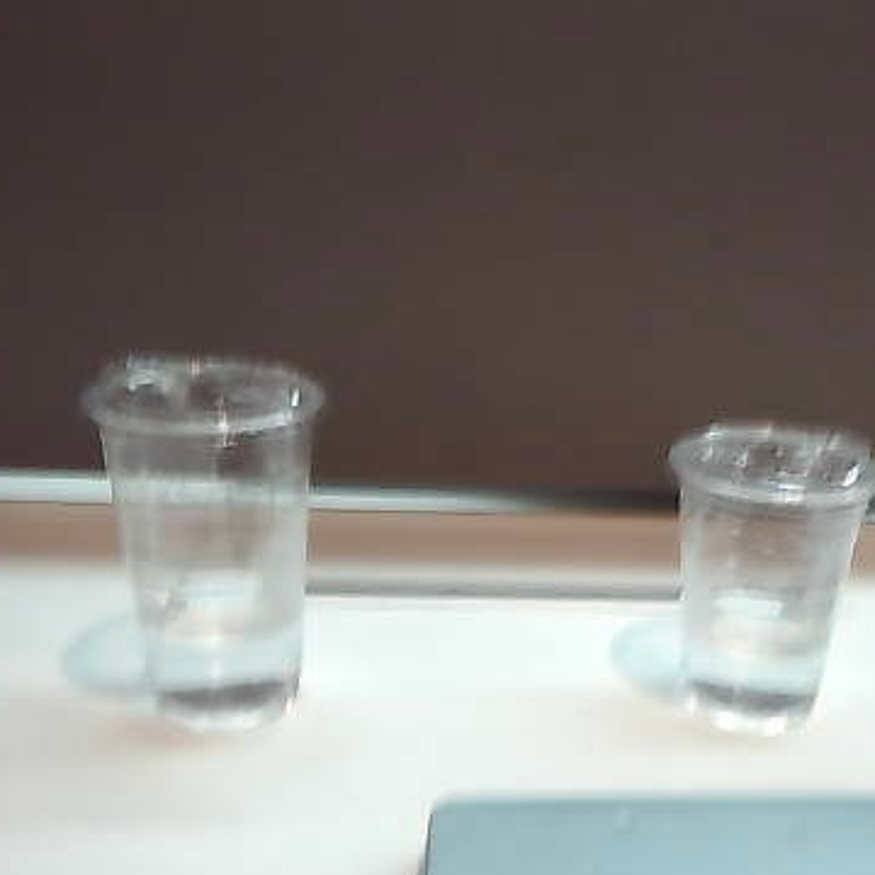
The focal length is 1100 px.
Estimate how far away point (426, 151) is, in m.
0.650
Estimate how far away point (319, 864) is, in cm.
40.5
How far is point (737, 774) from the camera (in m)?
0.474
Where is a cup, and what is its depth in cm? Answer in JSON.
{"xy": [205, 436], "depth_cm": 42.9}
